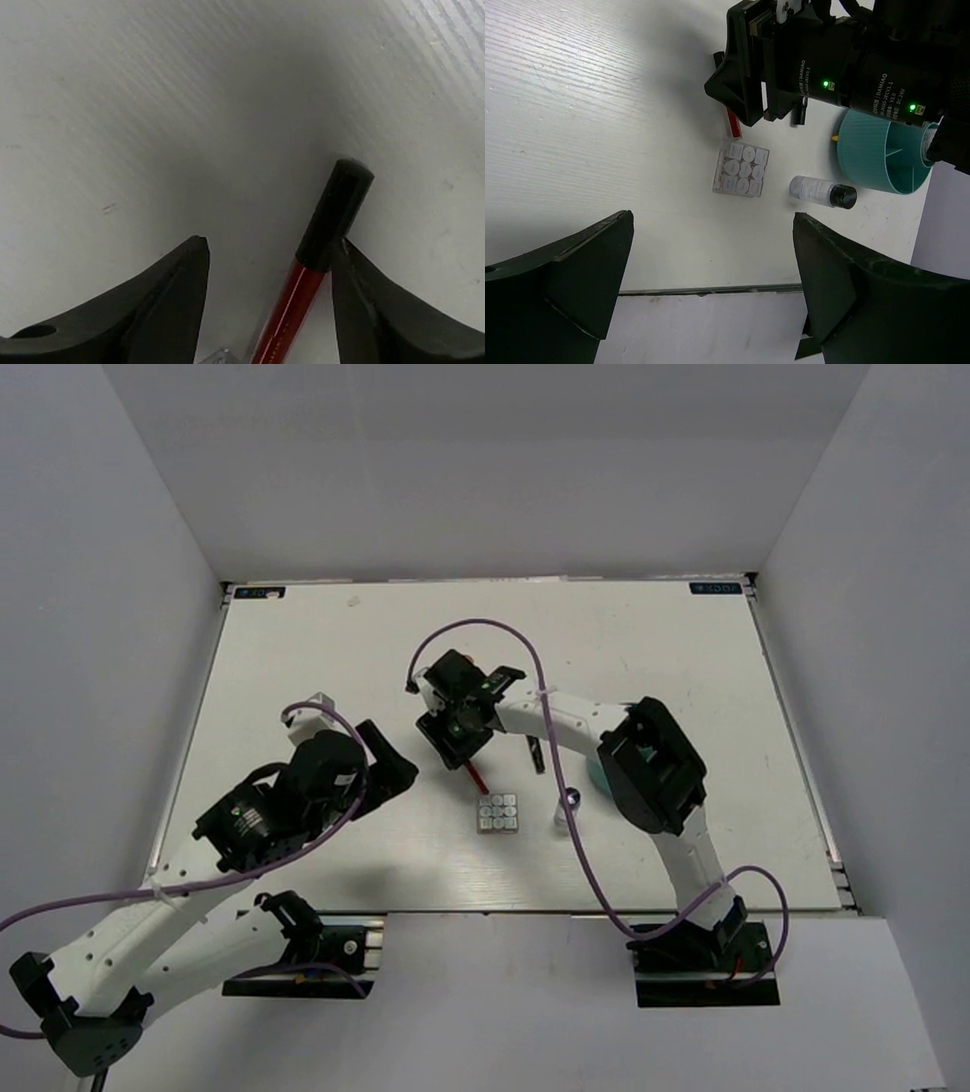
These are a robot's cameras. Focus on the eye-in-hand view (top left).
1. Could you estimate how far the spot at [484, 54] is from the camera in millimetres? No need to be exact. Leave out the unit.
133
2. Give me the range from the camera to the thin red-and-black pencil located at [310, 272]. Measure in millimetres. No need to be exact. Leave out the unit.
161
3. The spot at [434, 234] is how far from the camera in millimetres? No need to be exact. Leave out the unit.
158
